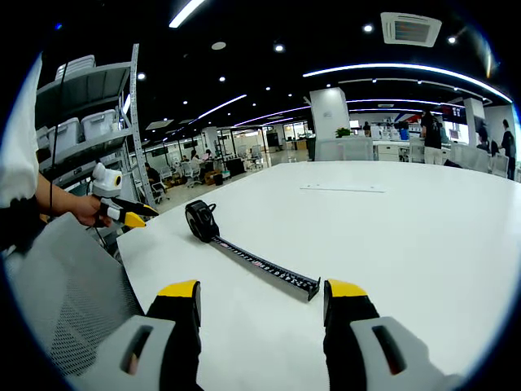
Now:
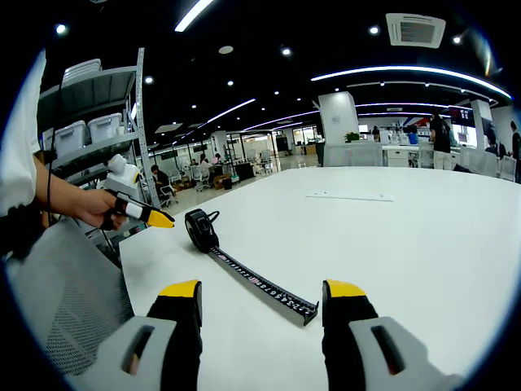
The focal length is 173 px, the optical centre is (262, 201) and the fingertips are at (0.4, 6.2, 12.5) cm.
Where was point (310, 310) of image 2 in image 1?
[313, 285]
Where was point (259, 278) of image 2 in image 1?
[262, 262]
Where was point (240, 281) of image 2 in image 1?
[243, 265]
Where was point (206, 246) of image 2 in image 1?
[207, 235]
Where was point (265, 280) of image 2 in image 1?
[268, 263]
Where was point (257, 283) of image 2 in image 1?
[261, 266]
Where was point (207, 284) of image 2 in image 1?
[211, 271]
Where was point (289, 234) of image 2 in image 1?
[286, 222]
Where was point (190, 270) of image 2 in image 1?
[192, 259]
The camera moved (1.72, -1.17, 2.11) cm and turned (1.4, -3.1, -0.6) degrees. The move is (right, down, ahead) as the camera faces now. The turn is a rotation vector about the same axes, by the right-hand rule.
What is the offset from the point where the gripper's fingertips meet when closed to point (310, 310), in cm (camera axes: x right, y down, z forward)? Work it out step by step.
In image 1: (313, 285)
Lens distortion: too large to triangulate
Depth ≈ 15.6 cm
Right of the camera ≈ 5.2 cm
Down from the camera ≈ 11.8 cm
From the fingertips = (right, down, depth) - fingertips = (5.2, 11.8, 15.6) - (0.4, 6.2, 12.5) = (4.8, 5.6, 3.1) cm
Would closing now pinch that exact spot? no
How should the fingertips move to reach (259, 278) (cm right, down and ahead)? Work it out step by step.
In image 1: (262, 262)
Lens distortion: small
With the camera's turn undone = (262, 262) rotated by (-1.4, 3.1, 0.6) degrees = (271, 267)
Parallax in x = 271 - 259 = 12 px
Pixels from centre = 271 - 262 = 9 px
Depth = (focal length × move right - pixels from centre × move ahead) / parallax = (173 × 1.72 - 9 × 2.11) / 12 = (297.56 - 18.99) / 12 = 278.57 / 12 = 23.2 cm
Right of the camera ≈ -0.5 cm
Down from the camera ≈ 11.1 cm
From the fingertips = (right, down, depth) - fingertips = (-0.5, 11.1, 23.2) - (0.4, 6.2, 12.5) = (-0.9, 4.9, 10.7) cm
Would closing now pinch that exact spot? no
